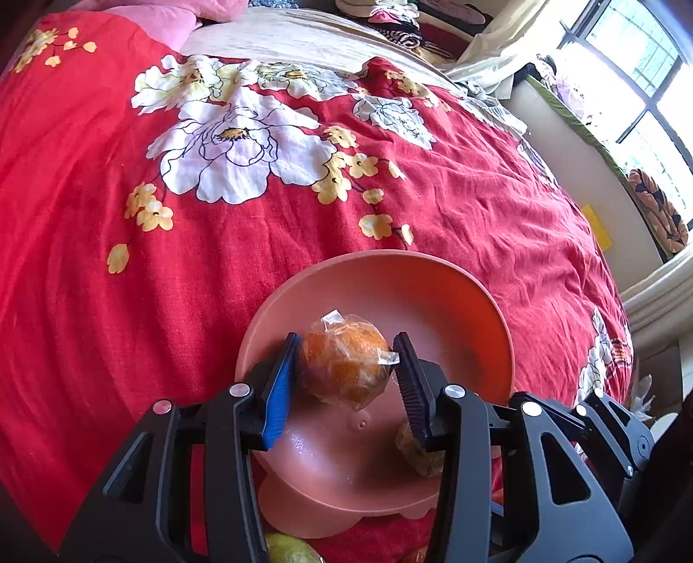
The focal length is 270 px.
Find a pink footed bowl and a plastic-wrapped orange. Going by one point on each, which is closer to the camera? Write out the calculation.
Pink footed bowl: pixel (455, 303), depth ≈ 15.1 cm
Plastic-wrapped orange: pixel (347, 368), depth ≈ 9.5 cm
Comparison: 9.5 < 15.1
Answer: plastic-wrapped orange
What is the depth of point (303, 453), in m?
0.100
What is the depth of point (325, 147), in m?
0.190
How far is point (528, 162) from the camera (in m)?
0.369
